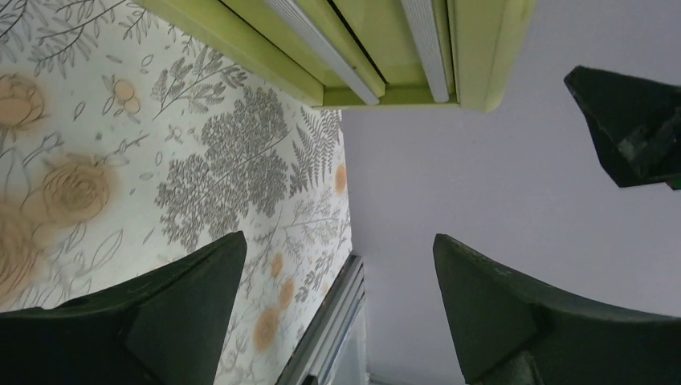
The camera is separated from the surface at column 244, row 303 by 10.6 in.
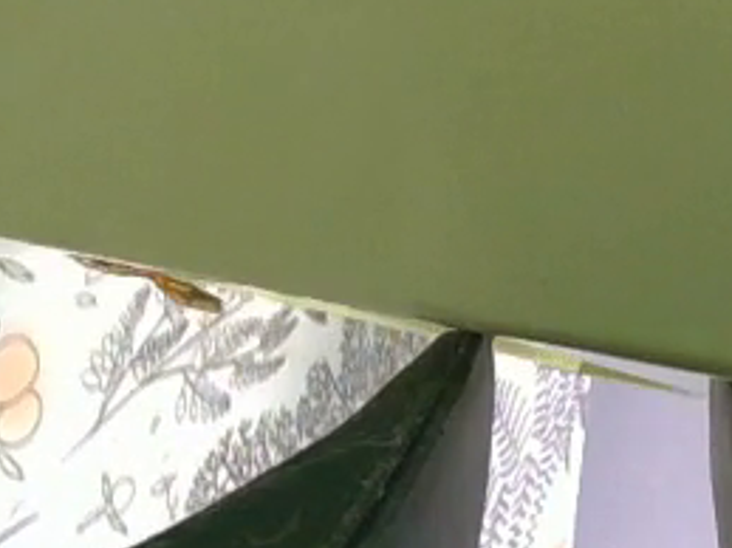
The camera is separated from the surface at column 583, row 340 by 4.8 in.
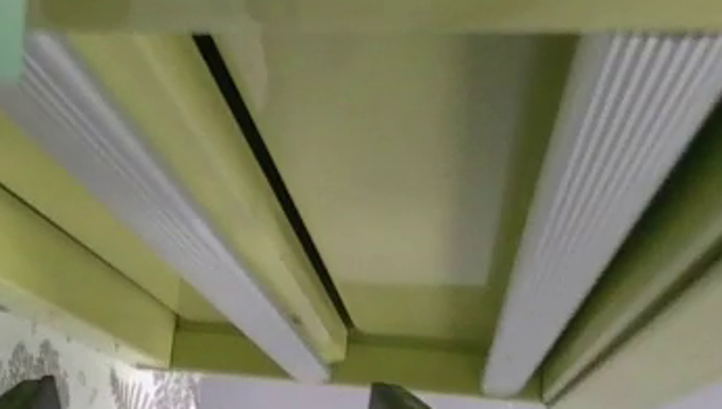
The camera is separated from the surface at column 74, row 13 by 2.8 in.
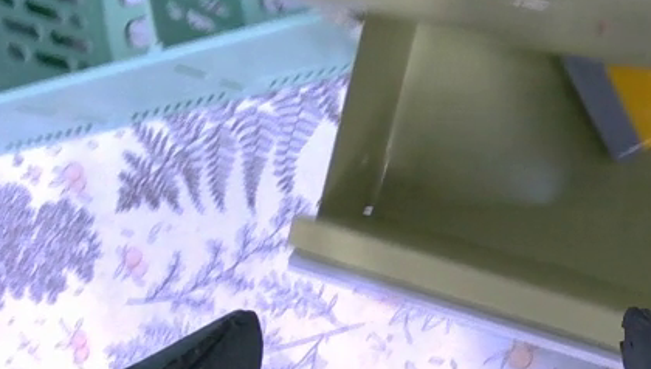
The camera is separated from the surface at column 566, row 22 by 5.7 in.
